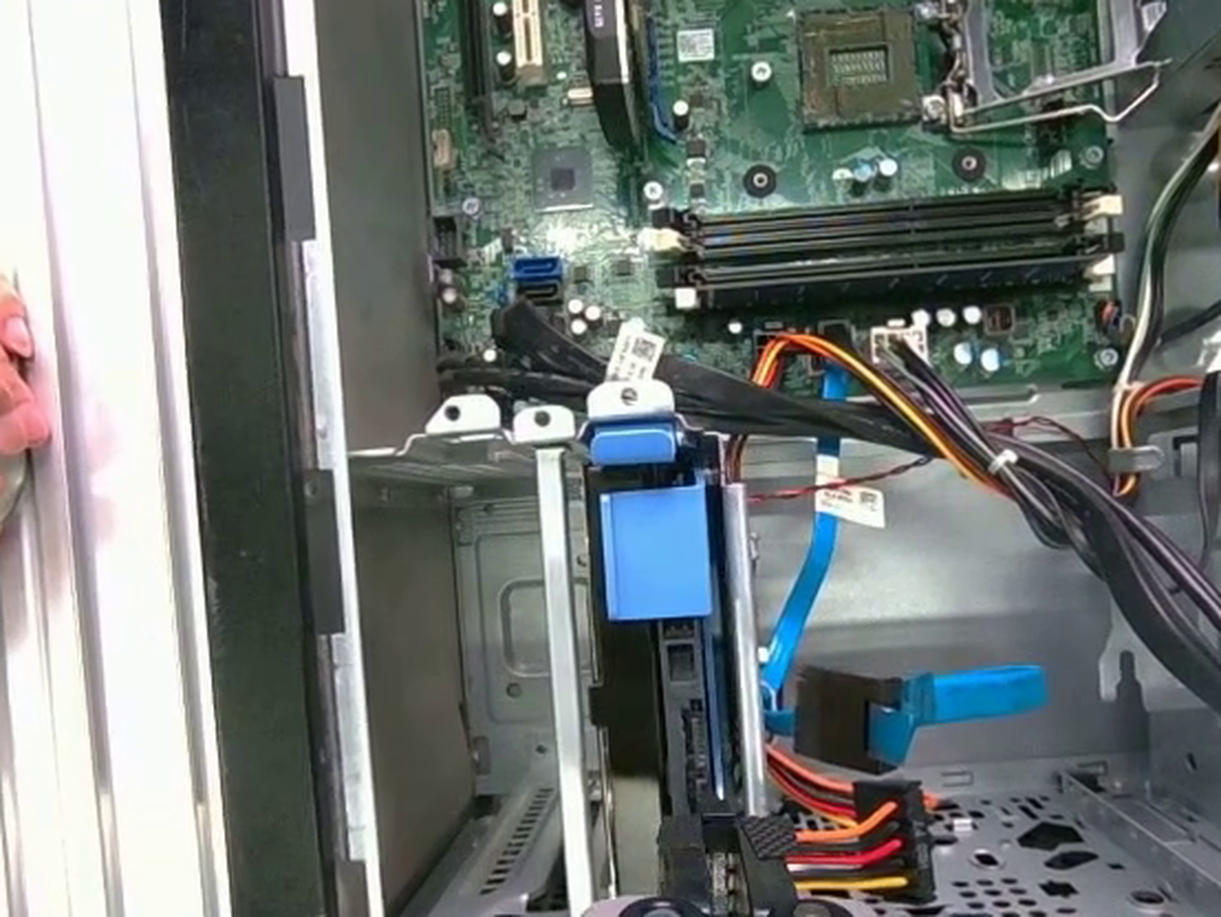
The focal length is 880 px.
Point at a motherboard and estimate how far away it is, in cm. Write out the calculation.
Position in the image: (726, 164)
Edge pixels: (430, 185), (1107, 185)
Apparent size = 1107 - 430 = 677 px
Physical size ≈ 24.3 cm
Depth = focal length * physical size / apparent size = 880 * 24.3 / 677 = 31.6 cm
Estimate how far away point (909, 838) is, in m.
0.180
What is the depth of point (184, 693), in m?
0.344
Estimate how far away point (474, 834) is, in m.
0.309
